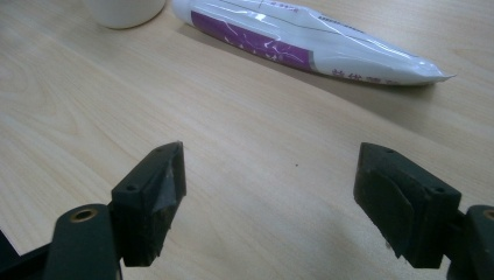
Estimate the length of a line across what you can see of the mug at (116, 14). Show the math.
Real span ≈ 5.6 cm
Endpoints: (91, 14), (156, 14)
Apparent span = 156 − 91 = 65 px
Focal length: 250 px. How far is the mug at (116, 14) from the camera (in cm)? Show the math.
Distance = focal length × real span / apparent span = 250 × 5.6 / 65 = 21.5 cm
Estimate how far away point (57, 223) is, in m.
0.060
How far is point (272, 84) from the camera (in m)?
0.175
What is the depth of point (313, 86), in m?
0.169
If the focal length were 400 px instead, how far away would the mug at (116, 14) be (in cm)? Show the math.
Distance = focal length × real span / apparent span = 400 × 5.6 / 65 = 34.5 cm
